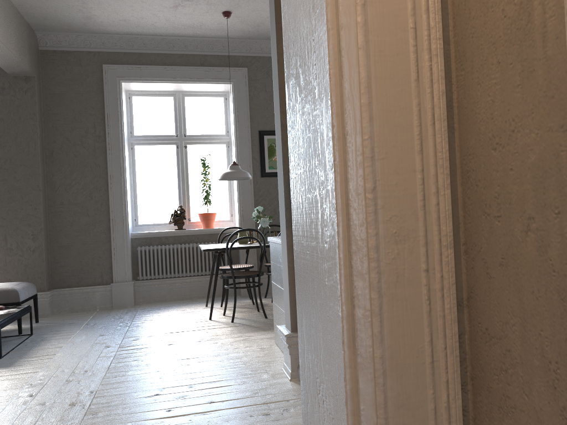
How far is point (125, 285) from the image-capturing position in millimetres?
5962

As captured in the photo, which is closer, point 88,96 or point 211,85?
point 88,96

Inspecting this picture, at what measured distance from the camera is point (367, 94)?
0.86m

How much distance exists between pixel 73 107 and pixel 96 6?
52.4 inches

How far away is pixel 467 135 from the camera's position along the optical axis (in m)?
0.91

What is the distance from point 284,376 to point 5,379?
1932mm

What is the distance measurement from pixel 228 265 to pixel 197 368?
2687 mm

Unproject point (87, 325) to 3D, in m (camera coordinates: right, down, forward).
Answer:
(-2.24, 1.16, 5.06)

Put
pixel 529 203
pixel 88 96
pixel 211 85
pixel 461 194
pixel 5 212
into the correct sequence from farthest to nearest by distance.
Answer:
pixel 211 85 > pixel 88 96 > pixel 5 212 > pixel 461 194 > pixel 529 203

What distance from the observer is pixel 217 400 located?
9.02ft

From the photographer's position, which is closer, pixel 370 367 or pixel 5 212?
pixel 370 367

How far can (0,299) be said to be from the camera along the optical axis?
15.4 ft

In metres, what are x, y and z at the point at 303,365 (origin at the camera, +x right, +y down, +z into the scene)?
(0.00, 0.37, 1.18)

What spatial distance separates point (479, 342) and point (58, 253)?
19.4ft

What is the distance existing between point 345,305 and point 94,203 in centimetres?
572

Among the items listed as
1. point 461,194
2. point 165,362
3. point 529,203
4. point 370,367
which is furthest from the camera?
point 165,362

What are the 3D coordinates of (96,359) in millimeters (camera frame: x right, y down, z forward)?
(-1586, 1118, 3728)

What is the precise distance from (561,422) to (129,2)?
17.9 ft

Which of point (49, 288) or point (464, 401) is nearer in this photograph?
point (464, 401)

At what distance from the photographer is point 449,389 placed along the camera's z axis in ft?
2.92

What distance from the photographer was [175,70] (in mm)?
6176

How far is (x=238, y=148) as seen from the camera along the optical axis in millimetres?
6353

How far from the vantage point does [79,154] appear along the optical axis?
19.4 ft
